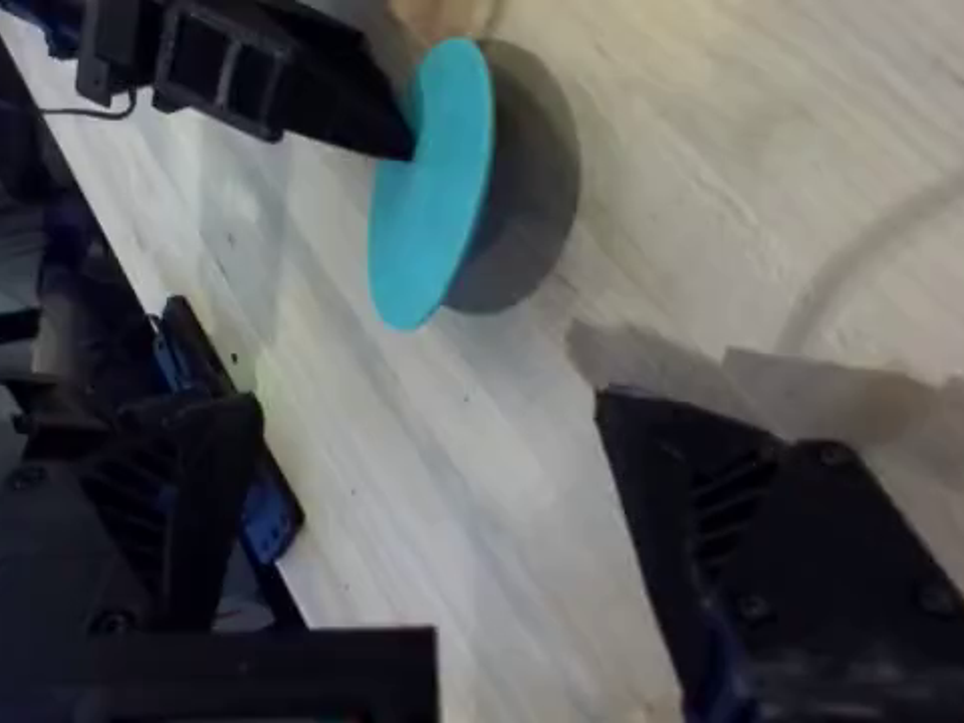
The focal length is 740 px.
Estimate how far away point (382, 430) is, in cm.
39.2
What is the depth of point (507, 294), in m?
0.31
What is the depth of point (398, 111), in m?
0.32
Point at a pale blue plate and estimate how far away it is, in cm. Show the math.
Position in the image: (430, 189)
Edges: (399, 328), (464, 38)
Size in the image = √((464 - 399)² + (328 - 38)²) = 297 px
Actual size ≈ 11.4 cm
Distance from the camera = focal length × actual size / size in the image = 740 × 11.4 / 297 = 28.4 cm
